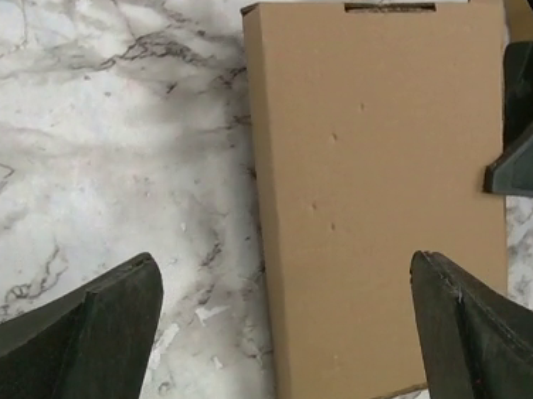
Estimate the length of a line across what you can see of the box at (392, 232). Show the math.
True span ≈ 19.5 cm
Edge pixels: (372, 4), (406, 390)
Span in pixels = √((406 − 372)² + (390 − 4)²) = 387 px
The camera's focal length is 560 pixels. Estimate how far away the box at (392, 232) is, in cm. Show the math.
Depth = focal length × true span / span in pixels = 560 × 19.5 / 387 = 28.2 cm
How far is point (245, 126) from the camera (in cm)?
29.8
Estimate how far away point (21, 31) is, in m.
0.221
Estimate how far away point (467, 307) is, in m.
0.103
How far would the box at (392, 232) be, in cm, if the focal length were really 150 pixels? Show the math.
Depth = focal length × true span / span in pixels = 150 × 19.5 / 387 = 7.6 cm
